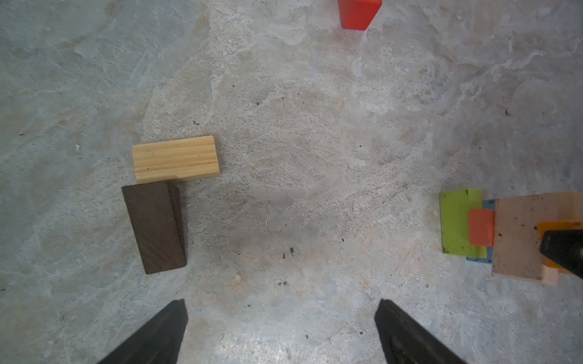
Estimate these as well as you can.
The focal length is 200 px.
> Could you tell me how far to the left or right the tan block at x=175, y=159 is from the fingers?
left 8.1 cm
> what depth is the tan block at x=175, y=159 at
about 15.8 cm
